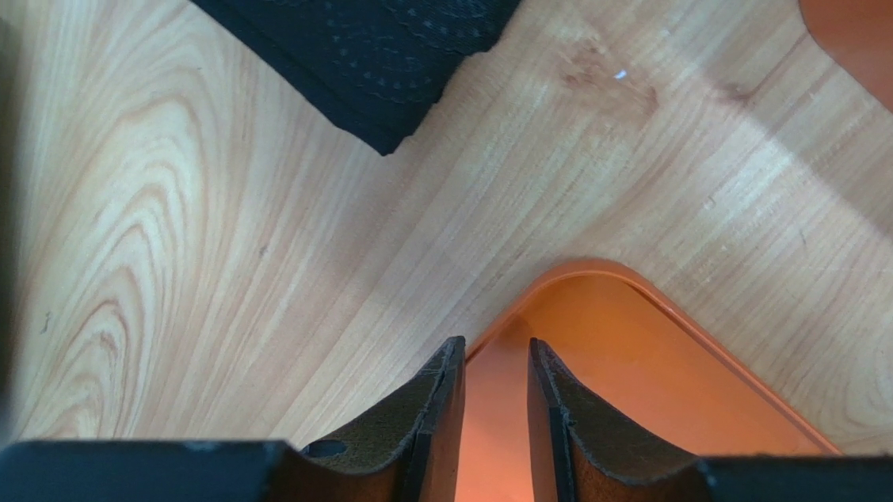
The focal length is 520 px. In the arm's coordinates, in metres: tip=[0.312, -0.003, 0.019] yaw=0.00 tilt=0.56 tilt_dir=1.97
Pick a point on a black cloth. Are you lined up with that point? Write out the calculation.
Black cloth: at (367, 54)
Going straight down, the gripper lands at: (505, 339)
Gap right in the image ~ -0.029 m
Gap up in the image ~ 0.080 m
Image right, in the arm's axes = (cos(yaw), sin(yaw)) = (cos(0.00), sin(0.00)) = (1.000, 0.000)
Image up, in the arm's axes = (-sin(yaw), cos(yaw)) = (0.000, 1.000)
Move = gap right * image right + gap up * image up = -0.029 * (1.000, 0.000) + 0.080 * (0.000, 1.000) = (-0.029, 0.080) m
Target = tip + move = (0.312, -0.003) + (-0.029, 0.080) = (0.283, 0.077) m
Length of the move = sqrt((-0.029)**2 + 0.080**2) = 0.085 m
Lined up (within 0.02 m)? 0.085 >= 0.02, so no
